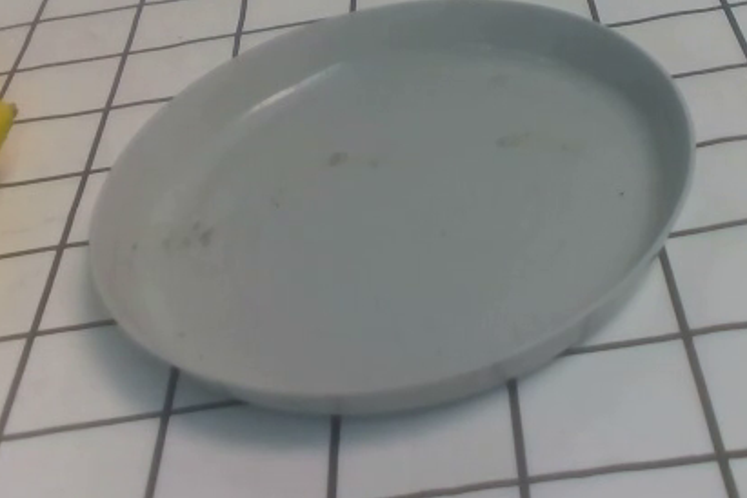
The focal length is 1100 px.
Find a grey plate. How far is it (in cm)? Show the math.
Pixel: (388, 197)
Endpoints: (91, 273), (693, 144)
Size in the image = √((693 − 91)² + (273 − 144)²) = 616 px
Actual size ≈ 18.7 cm
Distance from the camera = focal length × actual size / size in the image = 1100 × 18.7 / 616 = 33.4 cm
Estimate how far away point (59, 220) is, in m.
0.385
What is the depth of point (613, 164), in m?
0.355
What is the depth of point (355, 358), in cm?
31.0
